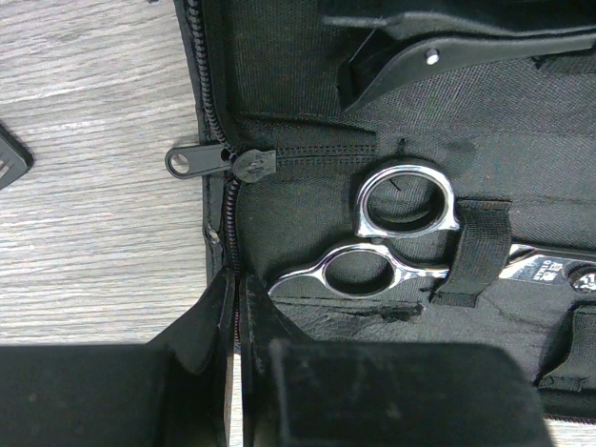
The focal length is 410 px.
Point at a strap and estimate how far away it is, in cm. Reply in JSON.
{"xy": [482, 252], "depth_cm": 13.3}
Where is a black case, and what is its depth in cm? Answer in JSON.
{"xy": [526, 123], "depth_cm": 11.5}
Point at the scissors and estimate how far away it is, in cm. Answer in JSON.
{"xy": [546, 266], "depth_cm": 13.5}
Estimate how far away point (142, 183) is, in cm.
13.9
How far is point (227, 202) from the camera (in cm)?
13.4
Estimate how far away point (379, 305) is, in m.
0.154
